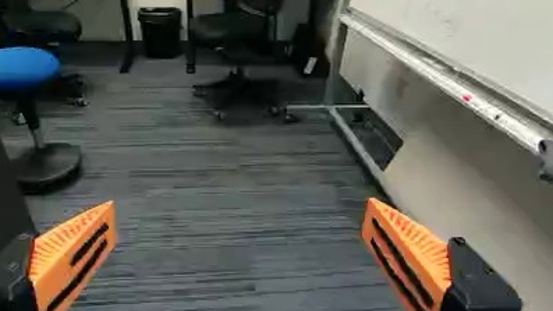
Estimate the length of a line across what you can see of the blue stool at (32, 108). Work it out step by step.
Actual span ~ 59.5 cm
Opposite edges: (9, 47), (61, 181)
Span in the image = sqrt((61 - 9)**2 + (181 - 47)**2) = 144 px
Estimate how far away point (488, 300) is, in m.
0.113
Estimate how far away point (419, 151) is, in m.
1.373
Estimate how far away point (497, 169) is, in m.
0.995
